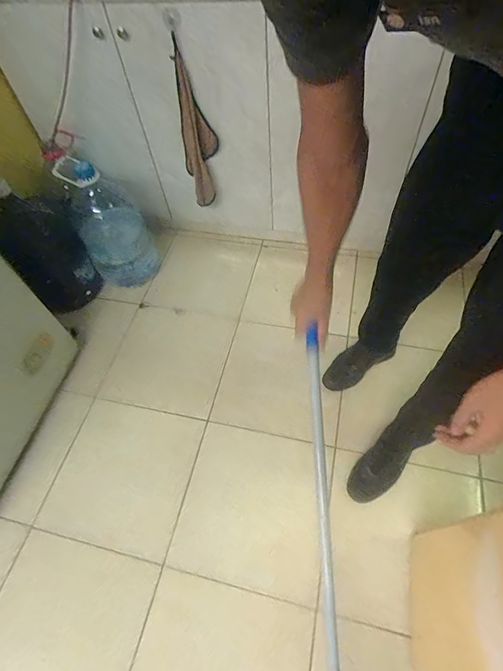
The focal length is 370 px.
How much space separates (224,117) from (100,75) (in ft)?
1.396

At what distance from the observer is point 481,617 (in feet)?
1.857

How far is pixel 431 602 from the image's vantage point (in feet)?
2.275

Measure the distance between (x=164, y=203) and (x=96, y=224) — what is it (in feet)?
1.113

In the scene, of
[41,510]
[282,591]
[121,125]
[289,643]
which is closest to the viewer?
[289,643]

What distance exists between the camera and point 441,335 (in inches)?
45.76

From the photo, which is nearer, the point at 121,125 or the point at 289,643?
the point at 289,643

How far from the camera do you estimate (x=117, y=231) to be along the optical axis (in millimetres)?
1375

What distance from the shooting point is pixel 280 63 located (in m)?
1.044

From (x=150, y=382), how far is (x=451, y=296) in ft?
3.641

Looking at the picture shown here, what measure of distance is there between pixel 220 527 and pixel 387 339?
775mm

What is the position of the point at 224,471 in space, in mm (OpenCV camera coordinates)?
(-83, 427, 1156)

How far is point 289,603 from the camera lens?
94.8 centimetres

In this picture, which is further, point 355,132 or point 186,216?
point 186,216

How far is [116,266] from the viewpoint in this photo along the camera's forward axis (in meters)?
1.463

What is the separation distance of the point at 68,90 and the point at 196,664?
1.632 meters

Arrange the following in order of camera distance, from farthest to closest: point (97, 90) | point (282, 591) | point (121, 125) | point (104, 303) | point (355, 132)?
1. point (104, 303)
2. point (121, 125)
3. point (97, 90)
4. point (282, 591)
5. point (355, 132)

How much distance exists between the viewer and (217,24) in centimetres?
109.6

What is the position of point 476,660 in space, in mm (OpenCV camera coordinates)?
(344, 495, 562)

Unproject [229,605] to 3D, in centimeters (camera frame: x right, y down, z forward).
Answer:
(-5.7, 70.3, 96.1)

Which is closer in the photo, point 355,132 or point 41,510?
point 355,132

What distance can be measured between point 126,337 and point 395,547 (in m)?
1.101

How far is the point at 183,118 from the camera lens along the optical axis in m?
1.183
